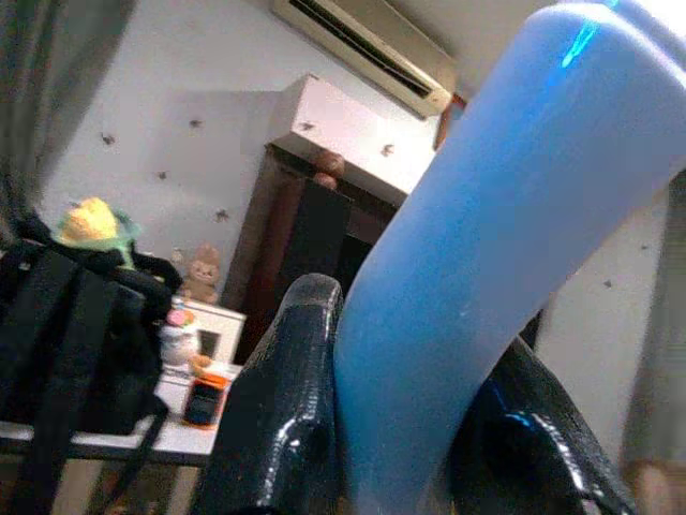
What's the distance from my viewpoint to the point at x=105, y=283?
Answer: 55.9 cm, roughly.
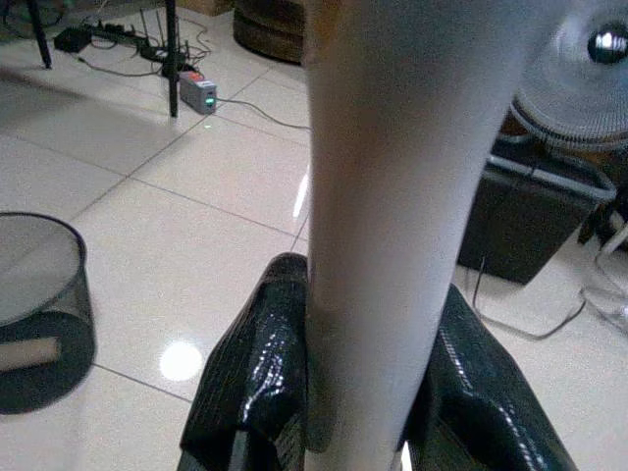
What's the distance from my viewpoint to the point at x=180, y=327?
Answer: 80.0 cm, roughly.
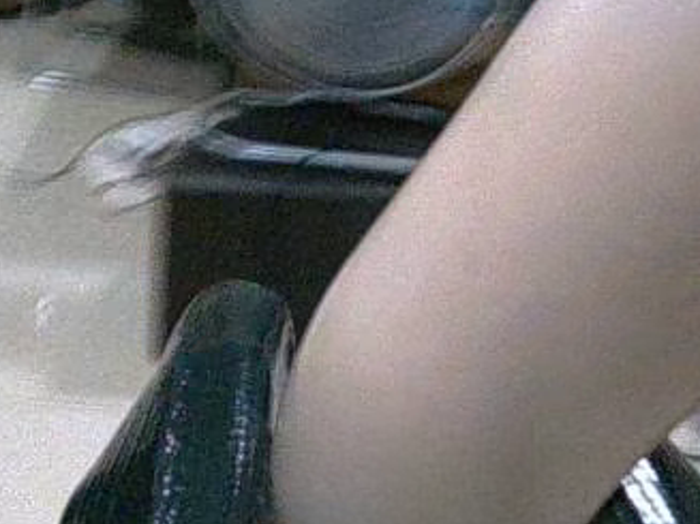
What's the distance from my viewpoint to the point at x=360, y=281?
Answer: 6.3 cm, roughly.
